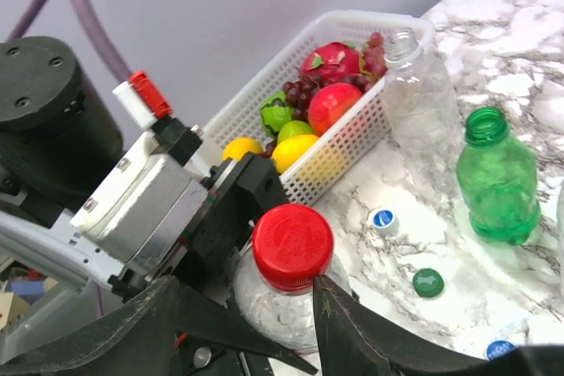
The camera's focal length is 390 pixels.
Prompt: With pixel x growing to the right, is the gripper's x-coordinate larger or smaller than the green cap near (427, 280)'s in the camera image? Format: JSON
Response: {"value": "smaller"}

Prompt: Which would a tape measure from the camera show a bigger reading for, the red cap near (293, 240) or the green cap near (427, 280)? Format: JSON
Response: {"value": "the green cap"}

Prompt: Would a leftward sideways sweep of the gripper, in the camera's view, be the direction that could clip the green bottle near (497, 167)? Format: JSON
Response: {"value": "no"}

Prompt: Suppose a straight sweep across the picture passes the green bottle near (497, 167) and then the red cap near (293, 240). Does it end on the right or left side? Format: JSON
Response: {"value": "left"}

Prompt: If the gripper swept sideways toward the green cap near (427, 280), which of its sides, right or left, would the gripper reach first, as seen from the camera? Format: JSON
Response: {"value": "left"}

